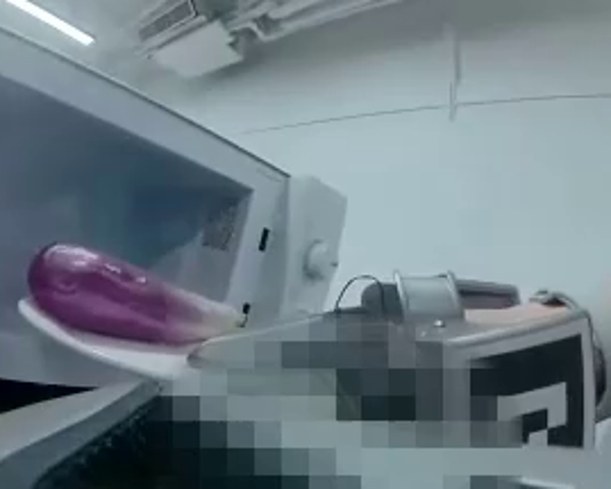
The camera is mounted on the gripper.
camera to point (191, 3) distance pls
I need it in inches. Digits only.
91

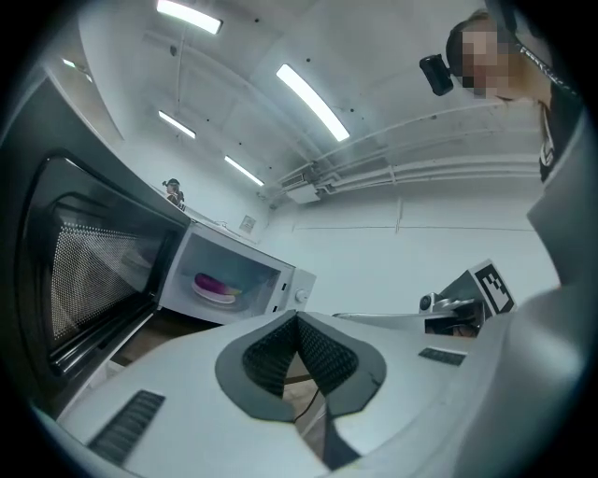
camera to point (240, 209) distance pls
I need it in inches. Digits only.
169

